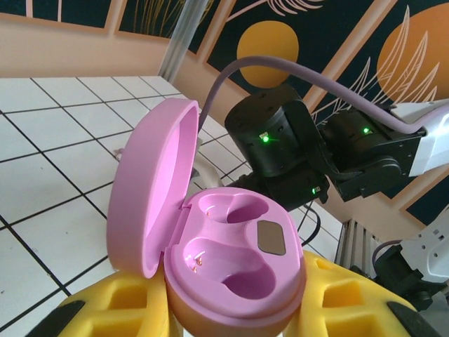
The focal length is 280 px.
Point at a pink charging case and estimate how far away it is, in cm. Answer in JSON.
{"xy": [226, 243], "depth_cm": 8.1}
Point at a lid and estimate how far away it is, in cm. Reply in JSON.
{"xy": [151, 179], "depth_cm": 6.3}
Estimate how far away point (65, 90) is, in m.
0.571
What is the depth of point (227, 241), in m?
0.081
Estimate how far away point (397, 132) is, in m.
0.247
